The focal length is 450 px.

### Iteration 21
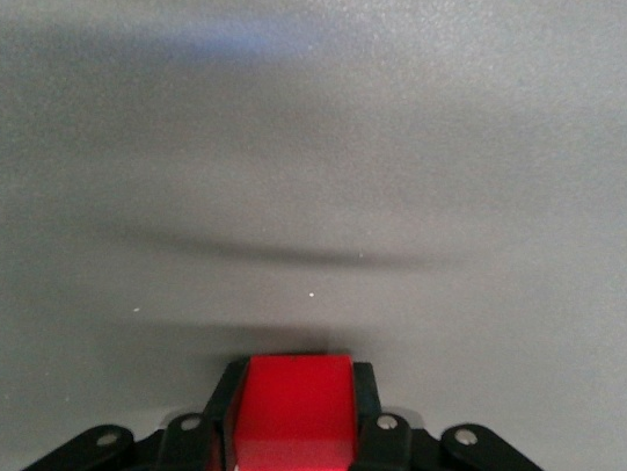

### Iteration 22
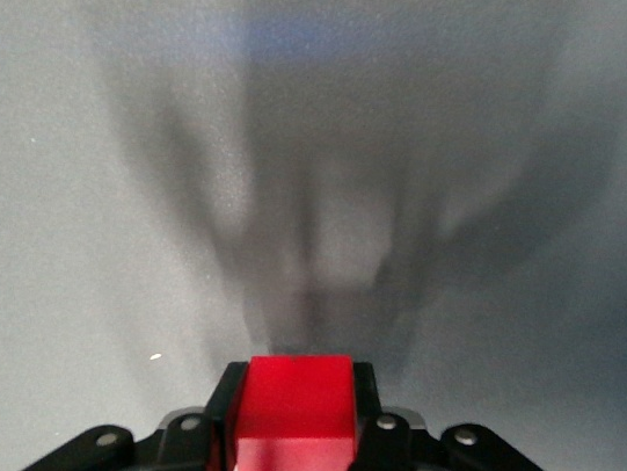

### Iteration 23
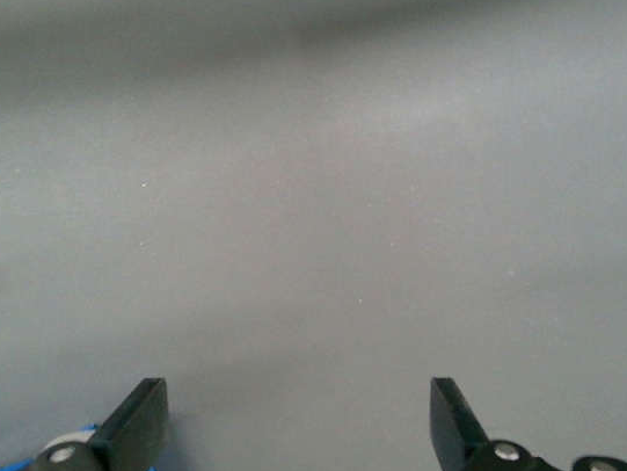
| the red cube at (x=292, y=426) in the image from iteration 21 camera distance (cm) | 12.8 |
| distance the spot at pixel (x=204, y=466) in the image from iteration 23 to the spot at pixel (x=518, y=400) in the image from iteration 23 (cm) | 41.4 |
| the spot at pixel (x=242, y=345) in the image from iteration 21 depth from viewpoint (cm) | 15.4 |
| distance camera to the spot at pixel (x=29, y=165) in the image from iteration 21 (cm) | 12.1 |
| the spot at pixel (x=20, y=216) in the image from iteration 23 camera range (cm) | 53.8 |
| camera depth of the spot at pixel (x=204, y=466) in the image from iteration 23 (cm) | 57.7 |
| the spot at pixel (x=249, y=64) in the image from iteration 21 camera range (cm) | 11.9 |
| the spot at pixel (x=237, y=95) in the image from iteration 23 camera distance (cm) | 51.9 |
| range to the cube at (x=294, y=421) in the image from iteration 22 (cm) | 12.4 |
